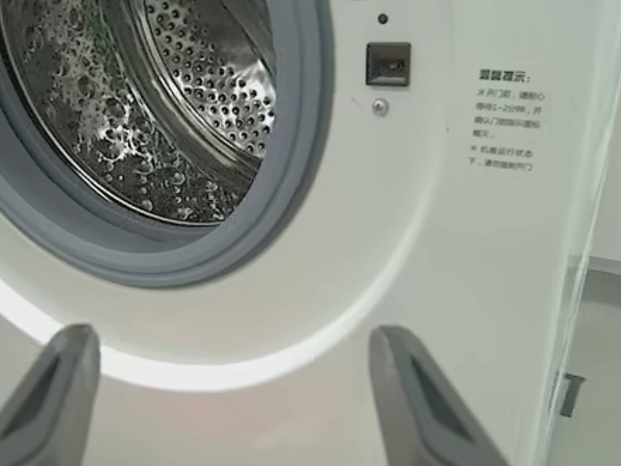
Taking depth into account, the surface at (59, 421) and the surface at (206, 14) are 27.1 inches apart.
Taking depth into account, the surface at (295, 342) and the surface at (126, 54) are 16.6 inches apart.
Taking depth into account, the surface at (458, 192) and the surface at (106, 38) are 19.3 inches apart.
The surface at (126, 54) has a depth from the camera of 28.4 inches.
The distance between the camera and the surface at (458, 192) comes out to 13.5 inches.
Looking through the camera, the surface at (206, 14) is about 28.2 inches away.
